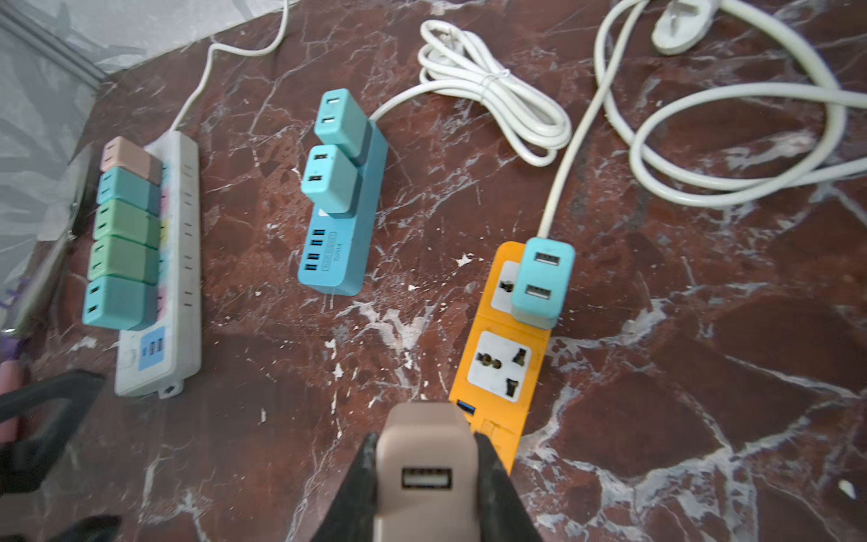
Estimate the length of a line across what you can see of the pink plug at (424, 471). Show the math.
Actual size ≈ 2.6 cm
Edges: (376, 471), (478, 471)
Size in the image = 478 - 376 = 102 px
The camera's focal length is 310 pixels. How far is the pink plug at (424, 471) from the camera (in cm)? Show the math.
Depth = focal length · actual size / size in the image = 310 · 2.6 / 102 = 7.9 cm
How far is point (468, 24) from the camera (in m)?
0.336
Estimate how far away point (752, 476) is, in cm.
17.4
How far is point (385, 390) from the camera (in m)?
0.253
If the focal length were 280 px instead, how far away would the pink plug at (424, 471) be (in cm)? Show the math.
Depth = focal length · actual size / size in the image = 280 · 2.6 / 102 = 7.1 cm
